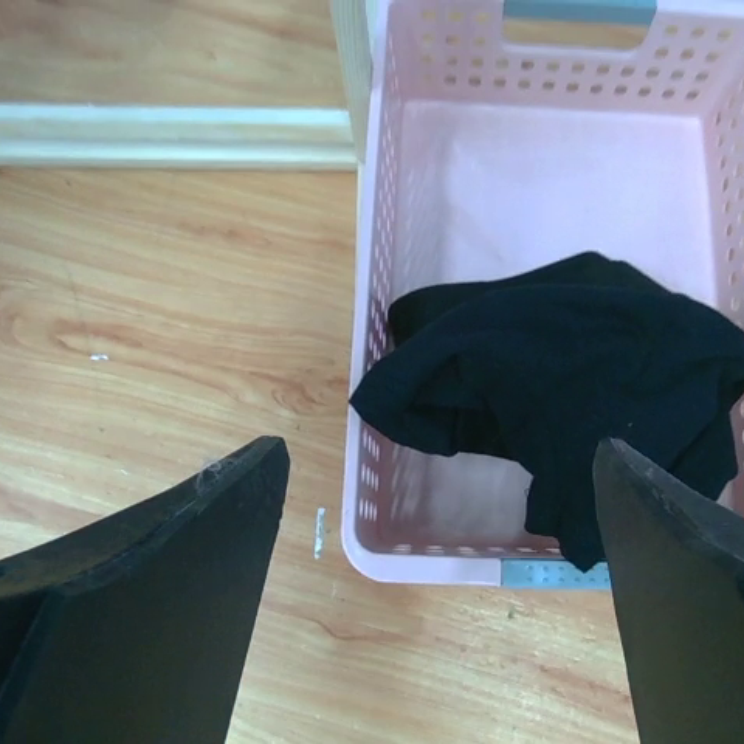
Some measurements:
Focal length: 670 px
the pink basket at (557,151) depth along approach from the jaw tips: 11.3 inches
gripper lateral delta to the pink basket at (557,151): Right by 2.4 inches
